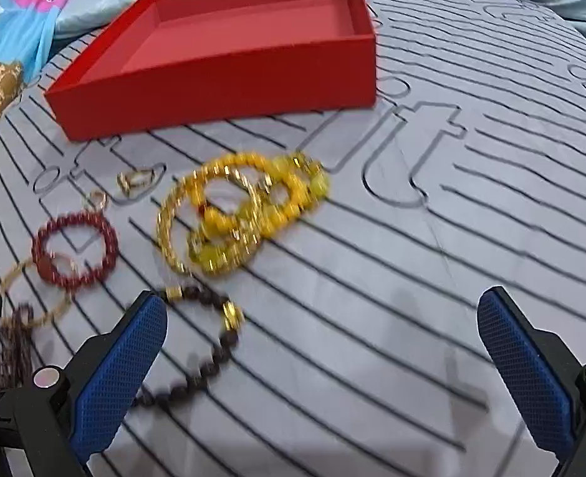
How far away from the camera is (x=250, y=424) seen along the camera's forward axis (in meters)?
0.138

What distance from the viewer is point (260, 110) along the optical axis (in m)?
0.241

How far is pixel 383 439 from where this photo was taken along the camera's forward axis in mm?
127

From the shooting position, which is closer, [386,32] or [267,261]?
[267,261]

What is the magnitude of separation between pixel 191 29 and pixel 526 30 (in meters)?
0.356

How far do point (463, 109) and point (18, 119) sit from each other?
0.417 m

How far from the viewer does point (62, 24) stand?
425 millimetres

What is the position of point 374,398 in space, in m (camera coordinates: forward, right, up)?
(0.137, 0.030, -0.062)

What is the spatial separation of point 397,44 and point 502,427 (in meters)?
0.290

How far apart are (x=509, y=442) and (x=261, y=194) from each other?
158mm

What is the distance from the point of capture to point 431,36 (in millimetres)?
292

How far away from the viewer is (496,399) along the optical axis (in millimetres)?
126

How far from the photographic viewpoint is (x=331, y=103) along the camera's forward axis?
234 mm

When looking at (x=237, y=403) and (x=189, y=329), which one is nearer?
(x=237, y=403)

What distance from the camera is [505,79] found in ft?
0.788

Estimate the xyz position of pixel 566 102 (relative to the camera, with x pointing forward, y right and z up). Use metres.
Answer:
(0.216, 0.199, 0.094)

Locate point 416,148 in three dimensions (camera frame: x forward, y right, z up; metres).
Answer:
(0.211, 0.071, 0.051)

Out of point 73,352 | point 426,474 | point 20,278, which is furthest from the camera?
point 20,278

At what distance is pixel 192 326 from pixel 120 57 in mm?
299

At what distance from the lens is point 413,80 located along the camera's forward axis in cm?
25.2

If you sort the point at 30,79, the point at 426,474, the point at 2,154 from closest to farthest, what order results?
the point at 426,474
the point at 2,154
the point at 30,79

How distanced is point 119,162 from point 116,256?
0.269 feet

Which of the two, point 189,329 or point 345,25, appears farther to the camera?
point 345,25
